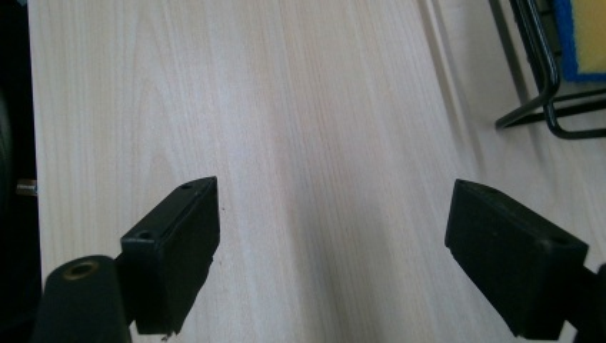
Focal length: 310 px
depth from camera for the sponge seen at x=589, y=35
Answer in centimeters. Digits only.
10.7
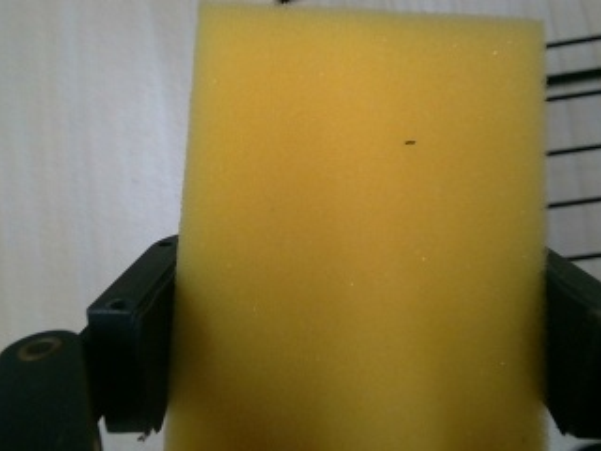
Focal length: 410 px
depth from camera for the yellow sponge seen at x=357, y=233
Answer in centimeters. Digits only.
6.5
